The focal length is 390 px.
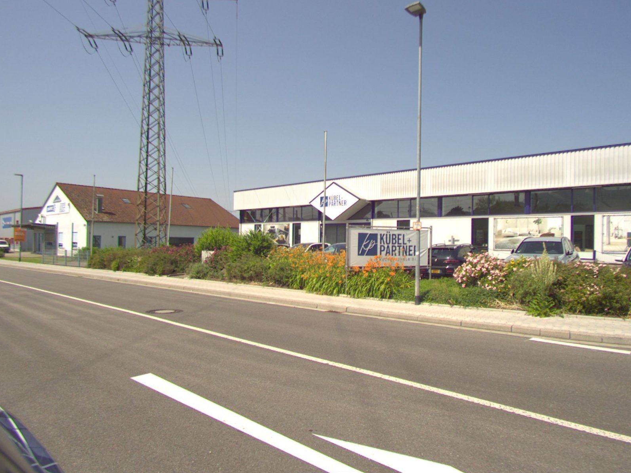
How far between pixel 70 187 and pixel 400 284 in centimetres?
5049

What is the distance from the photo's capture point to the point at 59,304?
10.3 meters

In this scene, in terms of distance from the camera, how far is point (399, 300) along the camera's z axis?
35.7ft

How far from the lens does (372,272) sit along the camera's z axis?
12.1 meters

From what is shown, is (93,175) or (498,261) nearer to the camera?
(498,261)

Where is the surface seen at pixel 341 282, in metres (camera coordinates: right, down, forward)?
(0.81, 1.37, 12.14)

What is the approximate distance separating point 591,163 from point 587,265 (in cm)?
1642

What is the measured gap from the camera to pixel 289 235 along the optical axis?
1555 inches

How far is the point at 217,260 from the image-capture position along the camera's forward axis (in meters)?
18.5

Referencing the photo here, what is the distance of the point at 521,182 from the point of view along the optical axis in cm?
2438

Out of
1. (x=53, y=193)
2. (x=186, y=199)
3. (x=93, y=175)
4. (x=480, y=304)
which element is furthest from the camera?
(x=186, y=199)

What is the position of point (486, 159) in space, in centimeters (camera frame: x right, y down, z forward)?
(1139, -495, 2580)

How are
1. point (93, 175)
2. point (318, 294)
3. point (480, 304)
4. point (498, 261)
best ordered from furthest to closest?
point (93, 175) > point (318, 294) > point (498, 261) > point (480, 304)

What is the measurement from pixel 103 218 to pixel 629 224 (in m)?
46.5

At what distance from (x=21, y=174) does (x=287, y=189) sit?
23487 millimetres

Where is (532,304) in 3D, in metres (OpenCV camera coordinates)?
(5.27, 1.60, 9.38)

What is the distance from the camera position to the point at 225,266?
17.8 m

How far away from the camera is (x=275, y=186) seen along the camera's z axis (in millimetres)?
40256

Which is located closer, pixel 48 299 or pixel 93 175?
pixel 48 299

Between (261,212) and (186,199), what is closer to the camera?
(261,212)

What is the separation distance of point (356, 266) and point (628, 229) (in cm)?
1843

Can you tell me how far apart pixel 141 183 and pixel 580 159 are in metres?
38.4

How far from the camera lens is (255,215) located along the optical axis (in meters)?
46.2
